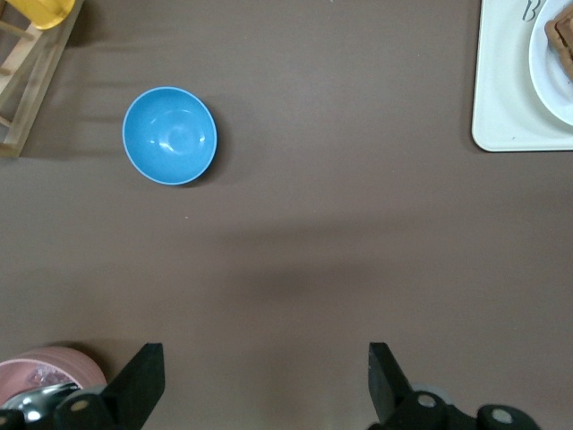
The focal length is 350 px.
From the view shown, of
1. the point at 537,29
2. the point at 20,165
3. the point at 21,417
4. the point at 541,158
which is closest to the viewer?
the point at 21,417

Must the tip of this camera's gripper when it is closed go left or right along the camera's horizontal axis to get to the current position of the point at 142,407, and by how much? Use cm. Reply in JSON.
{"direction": "left", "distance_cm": 4.5}

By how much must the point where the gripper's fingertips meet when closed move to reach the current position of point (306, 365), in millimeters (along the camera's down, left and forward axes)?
(191, -40, 435)

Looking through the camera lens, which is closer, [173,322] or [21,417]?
[21,417]

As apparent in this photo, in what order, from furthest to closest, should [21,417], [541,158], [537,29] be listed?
[541,158]
[537,29]
[21,417]

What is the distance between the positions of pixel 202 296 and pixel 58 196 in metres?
0.284

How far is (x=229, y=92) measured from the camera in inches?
20.35

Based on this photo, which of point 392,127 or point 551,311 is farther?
point 551,311

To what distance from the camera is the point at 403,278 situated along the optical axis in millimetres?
562

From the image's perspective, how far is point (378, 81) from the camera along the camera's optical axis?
50.5 cm

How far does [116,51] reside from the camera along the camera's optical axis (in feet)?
1.680

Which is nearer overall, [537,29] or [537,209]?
[537,29]

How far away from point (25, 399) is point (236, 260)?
0.411 m

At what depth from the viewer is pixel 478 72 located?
493 mm

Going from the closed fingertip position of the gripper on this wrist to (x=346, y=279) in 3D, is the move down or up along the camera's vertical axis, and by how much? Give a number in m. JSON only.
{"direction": "down", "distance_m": 0.037}

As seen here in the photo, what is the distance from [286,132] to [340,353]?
1.243 ft

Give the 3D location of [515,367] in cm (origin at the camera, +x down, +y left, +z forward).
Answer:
(25.3, -38.4, 58.4)

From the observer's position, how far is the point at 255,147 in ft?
1.742

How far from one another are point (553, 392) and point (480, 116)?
0.488 meters

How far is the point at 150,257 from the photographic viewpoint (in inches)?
22.57

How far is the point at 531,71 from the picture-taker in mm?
472

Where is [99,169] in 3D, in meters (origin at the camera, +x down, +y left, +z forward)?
(-0.078, 0.301, 0.548)

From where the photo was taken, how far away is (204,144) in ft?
1.691

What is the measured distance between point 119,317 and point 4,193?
274mm

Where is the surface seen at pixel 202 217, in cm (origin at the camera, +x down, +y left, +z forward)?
(-0.3, 13.9, 55.6)

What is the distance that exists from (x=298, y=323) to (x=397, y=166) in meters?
0.303

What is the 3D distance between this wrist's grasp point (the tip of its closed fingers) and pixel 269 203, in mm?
393
